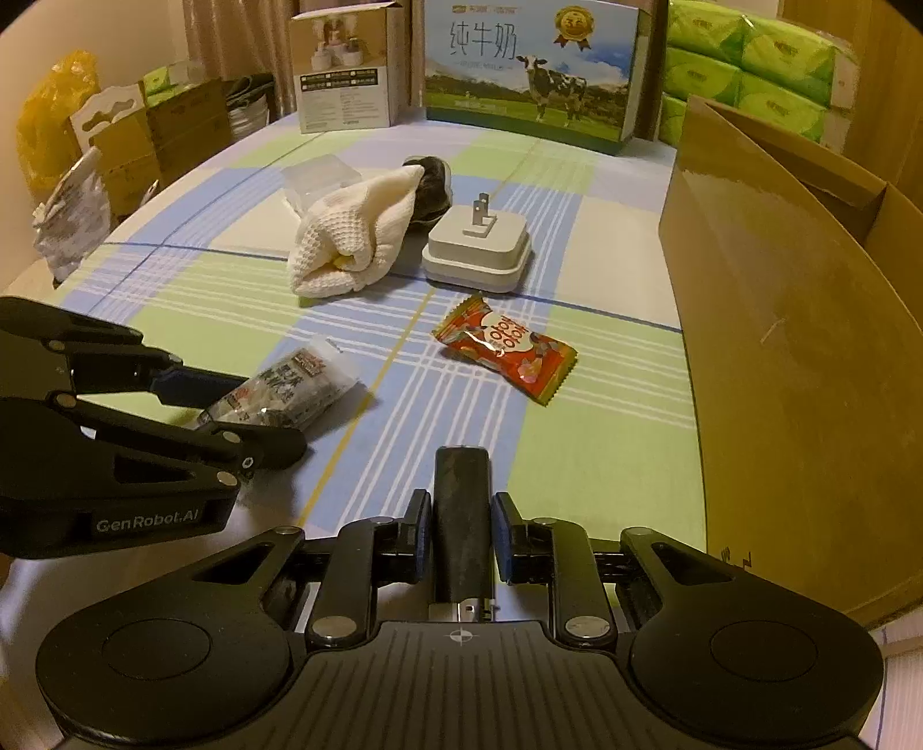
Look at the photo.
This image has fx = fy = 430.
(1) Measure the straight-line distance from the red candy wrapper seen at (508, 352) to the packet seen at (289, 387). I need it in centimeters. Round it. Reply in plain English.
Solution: The distance of the red candy wrapper seen at (508, 352) from the packet seen at (289, 387) is about 11 centimeters.
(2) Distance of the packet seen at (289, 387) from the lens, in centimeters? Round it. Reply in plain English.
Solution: The camera is separated from the packet seen at (289, 387) by 19 centimeters.
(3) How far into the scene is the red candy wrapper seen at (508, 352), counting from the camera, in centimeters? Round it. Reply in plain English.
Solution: The depth of the red candy wrapper seen at (508, 352) is 21 centimeters.
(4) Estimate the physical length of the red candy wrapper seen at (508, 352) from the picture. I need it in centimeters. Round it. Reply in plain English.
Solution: From one end to the other, the red candy wrapper seen at (508, 352) is roughly 7 centimeters.
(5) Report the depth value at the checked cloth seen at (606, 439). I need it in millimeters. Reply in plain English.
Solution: From the lens, the checked cloth seen at (606, 439) is about 197 millimeters away.
